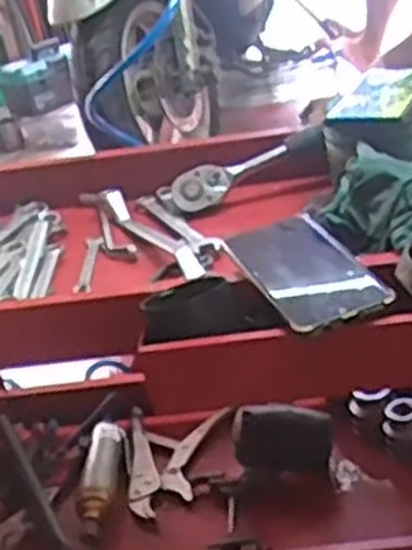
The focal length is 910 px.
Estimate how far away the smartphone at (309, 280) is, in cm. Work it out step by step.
Edge pixels: (224, 240), (396, 297)
Physical size across the view ≈ 13.6 cm
Size in the image = sqrt((396 - 224)^2 + (297 - 240)^2) = 181 px
Depth = focal length * physical size / size in the image = 910 * 13.6 / 181 = 68.4 cm
